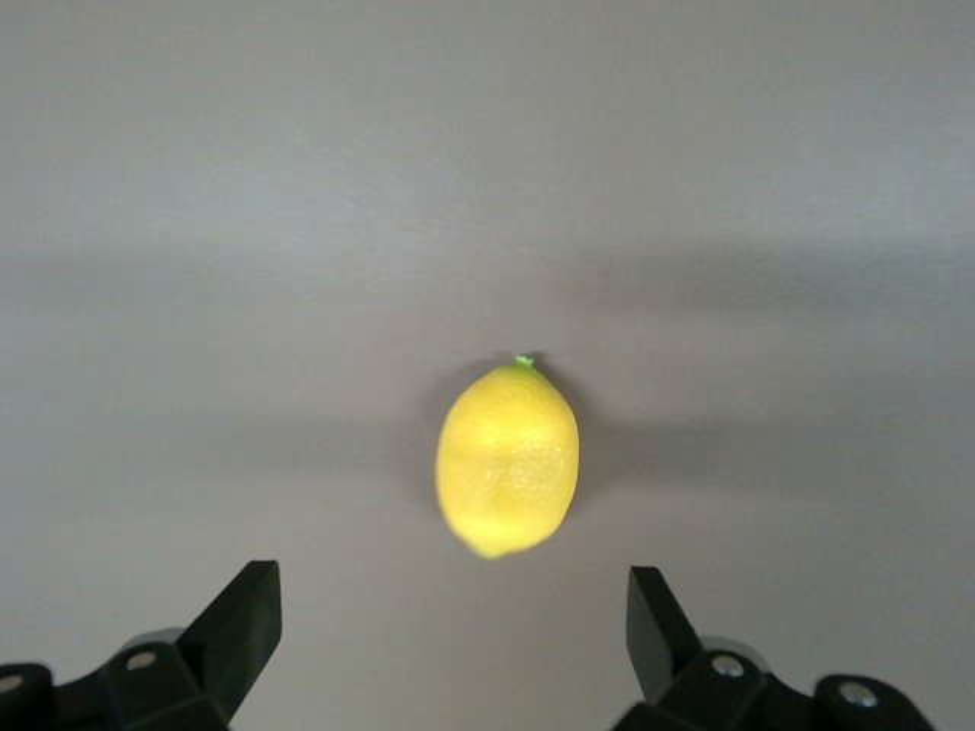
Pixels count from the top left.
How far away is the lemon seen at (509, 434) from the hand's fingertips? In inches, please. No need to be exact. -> 3 in
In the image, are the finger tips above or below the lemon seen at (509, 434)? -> below
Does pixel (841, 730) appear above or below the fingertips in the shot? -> below
